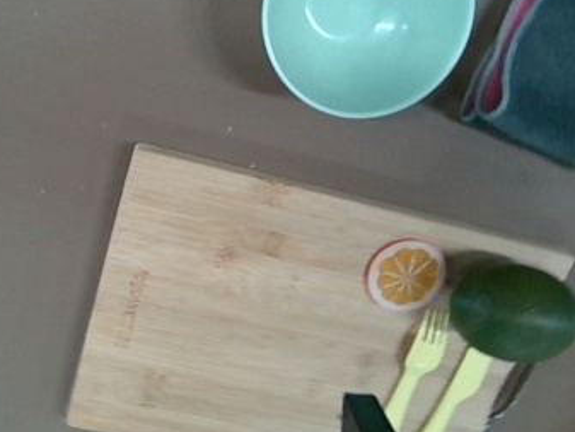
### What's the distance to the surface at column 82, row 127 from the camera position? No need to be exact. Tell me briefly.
Somewhere near 42 centimeters.

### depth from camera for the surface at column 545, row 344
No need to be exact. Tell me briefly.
About 46 centimeters from the camera.

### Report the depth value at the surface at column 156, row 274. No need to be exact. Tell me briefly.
The camera is 46 centimeters from the surface at column 156, row 274.

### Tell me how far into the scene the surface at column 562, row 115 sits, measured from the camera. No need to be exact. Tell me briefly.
Roughly 45 centimeters.

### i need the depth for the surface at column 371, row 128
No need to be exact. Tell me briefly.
About 46 centimeters.

